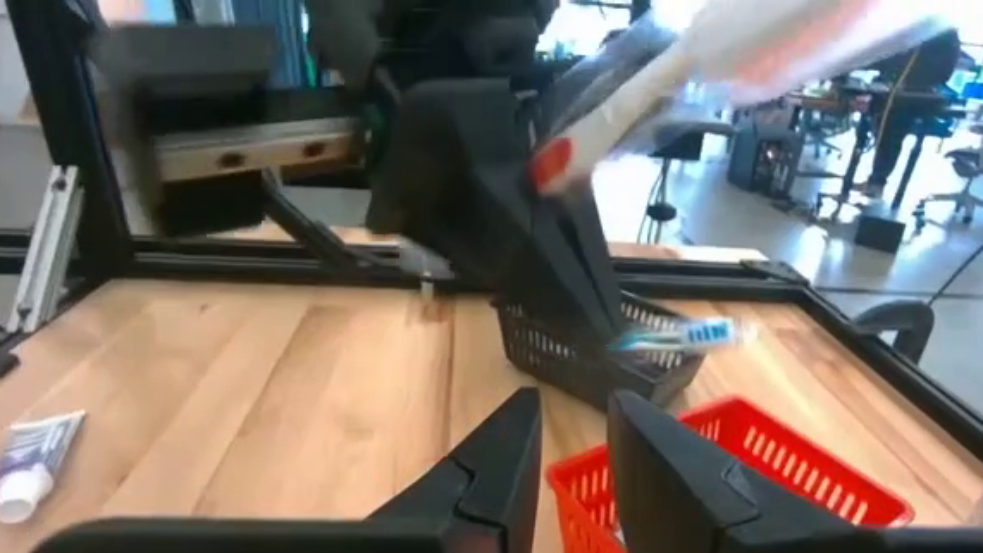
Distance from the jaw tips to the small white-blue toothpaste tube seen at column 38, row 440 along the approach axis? 178 mm.
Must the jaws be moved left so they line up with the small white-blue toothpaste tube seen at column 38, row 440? yes
